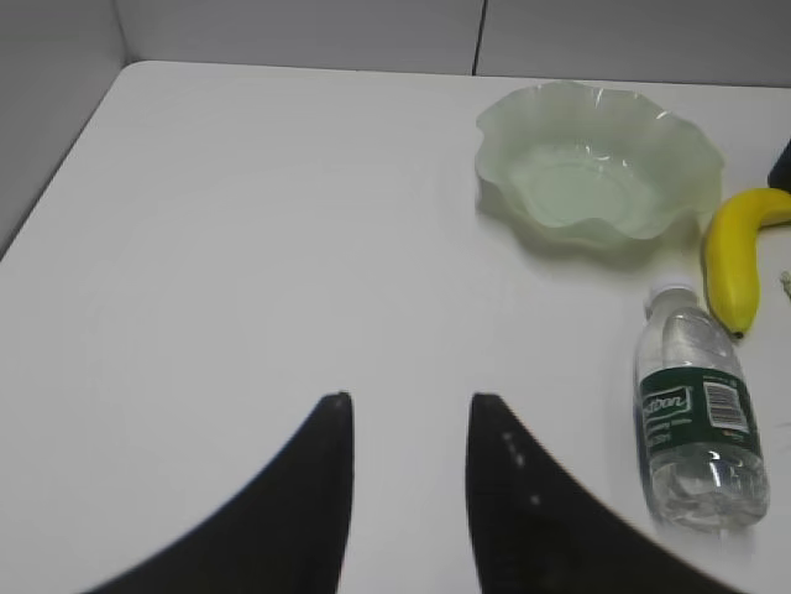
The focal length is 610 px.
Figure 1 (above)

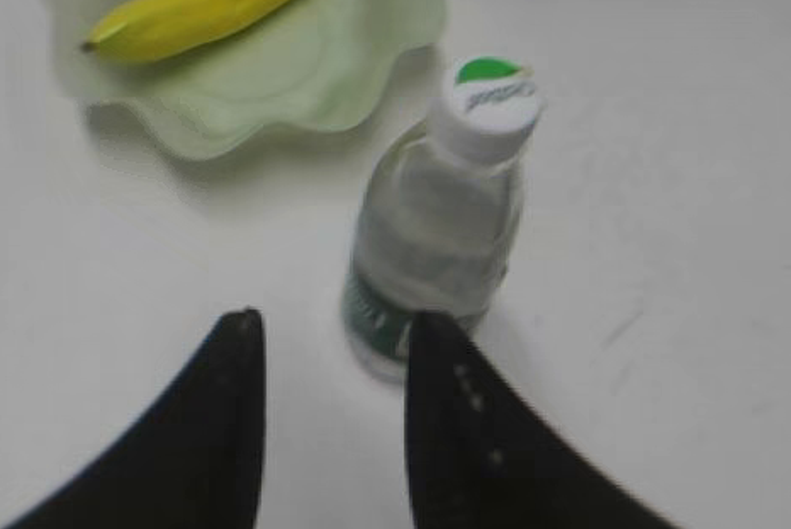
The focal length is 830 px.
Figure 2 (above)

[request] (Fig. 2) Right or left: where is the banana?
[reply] left
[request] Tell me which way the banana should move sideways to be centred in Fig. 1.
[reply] left
